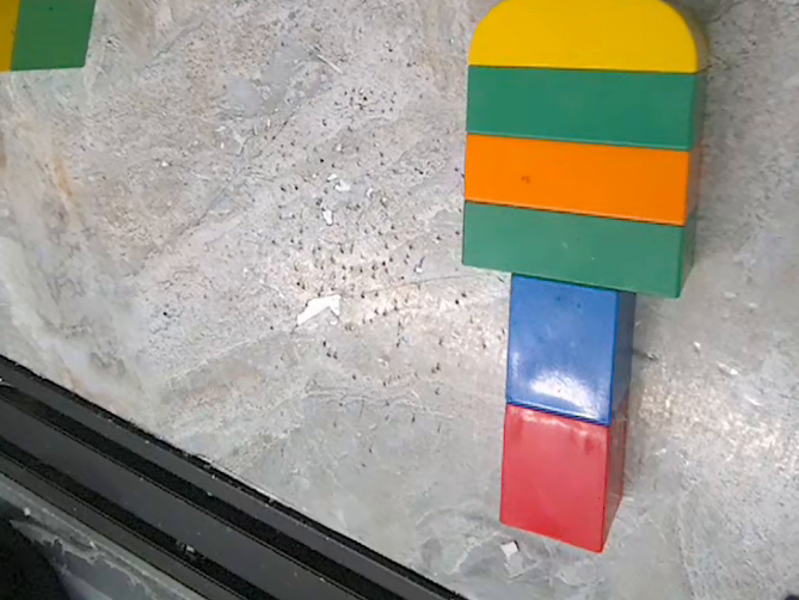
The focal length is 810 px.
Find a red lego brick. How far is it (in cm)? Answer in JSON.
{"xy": [564, 455], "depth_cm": 24.3}
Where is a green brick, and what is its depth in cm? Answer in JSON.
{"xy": [595, 251], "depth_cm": 23.0}
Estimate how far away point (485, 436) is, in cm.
28.9
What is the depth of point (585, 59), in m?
0.22
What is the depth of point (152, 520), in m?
0.37
